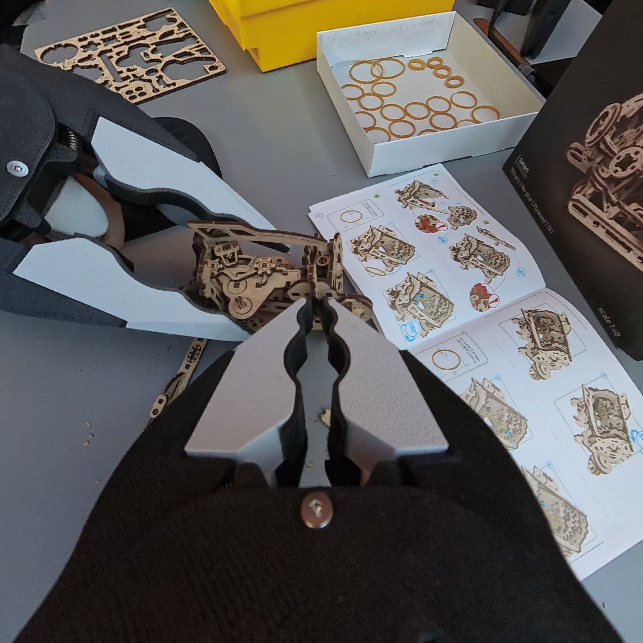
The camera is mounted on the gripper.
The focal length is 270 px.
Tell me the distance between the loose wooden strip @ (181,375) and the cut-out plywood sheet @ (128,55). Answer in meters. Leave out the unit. 0.421
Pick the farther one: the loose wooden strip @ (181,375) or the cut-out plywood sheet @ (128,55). cut-out plywood sheet
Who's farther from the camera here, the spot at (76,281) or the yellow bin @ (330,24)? yellow bin @ (330,24)
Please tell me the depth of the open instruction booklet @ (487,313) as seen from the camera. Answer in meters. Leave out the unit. 0.206
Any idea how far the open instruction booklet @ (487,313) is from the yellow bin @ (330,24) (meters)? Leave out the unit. 0.366
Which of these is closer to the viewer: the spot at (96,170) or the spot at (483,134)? spot at (96,170)
